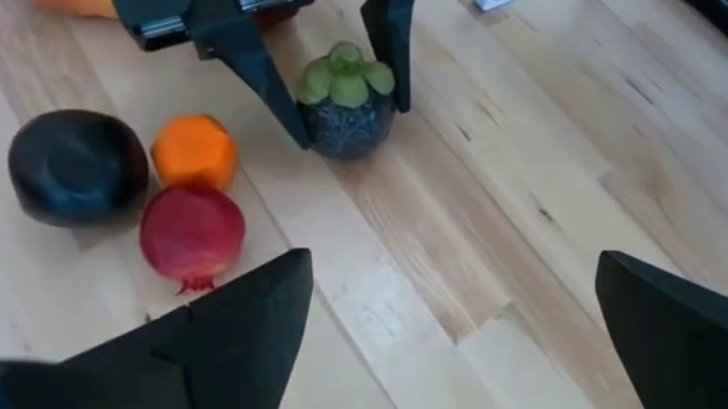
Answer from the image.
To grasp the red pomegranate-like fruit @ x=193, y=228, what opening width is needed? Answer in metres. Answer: 0.045 metres
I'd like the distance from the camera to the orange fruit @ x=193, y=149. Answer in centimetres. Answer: 23.6 centimetres
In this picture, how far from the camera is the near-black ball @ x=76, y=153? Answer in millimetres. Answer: 205 millimetres
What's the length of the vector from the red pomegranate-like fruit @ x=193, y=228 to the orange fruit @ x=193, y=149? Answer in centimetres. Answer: 4.8 centimetres
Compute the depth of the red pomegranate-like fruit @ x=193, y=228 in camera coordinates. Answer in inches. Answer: 8.2 inches
